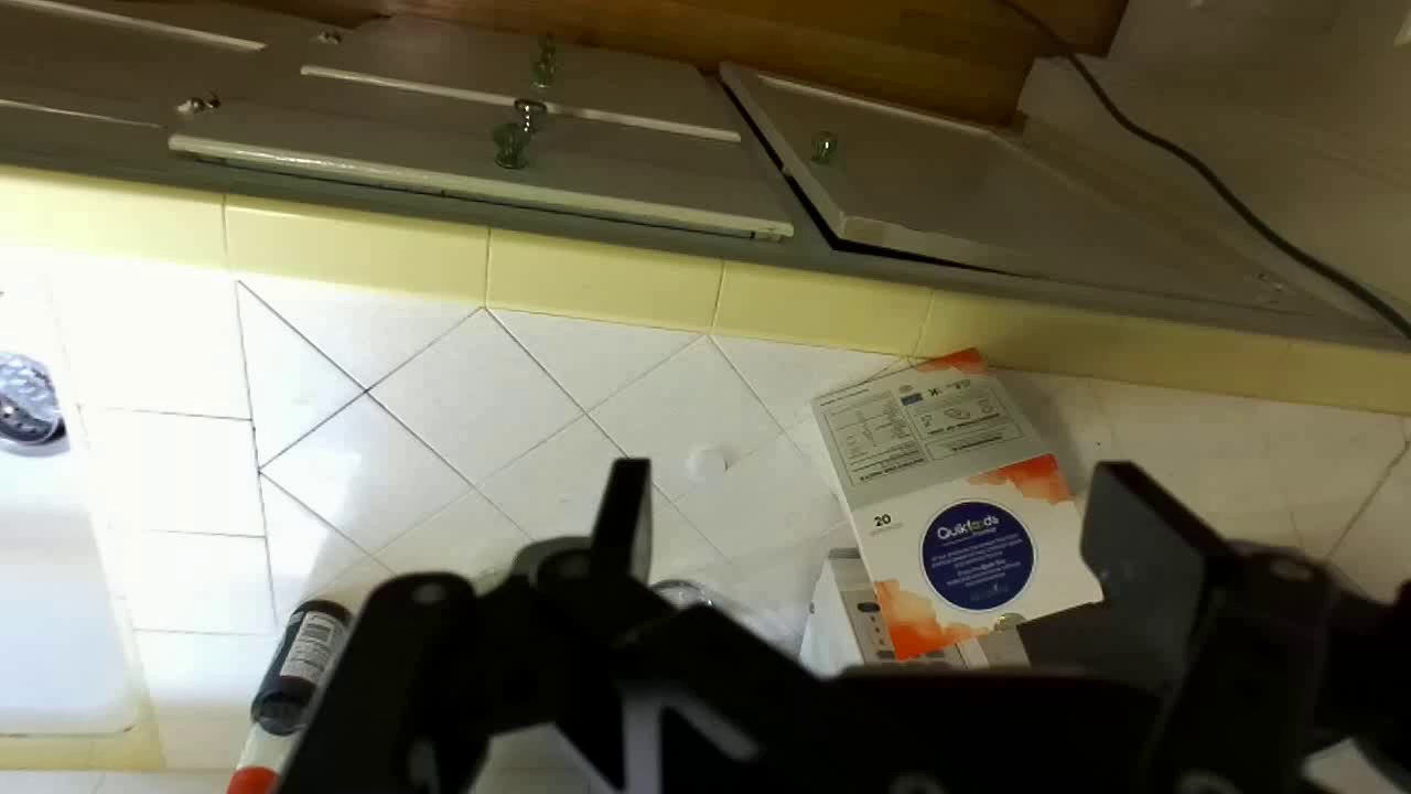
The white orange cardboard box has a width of 0.131m.
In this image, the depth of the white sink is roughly 0.799m.
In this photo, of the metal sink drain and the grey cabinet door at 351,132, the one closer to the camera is the grey cabinet door.
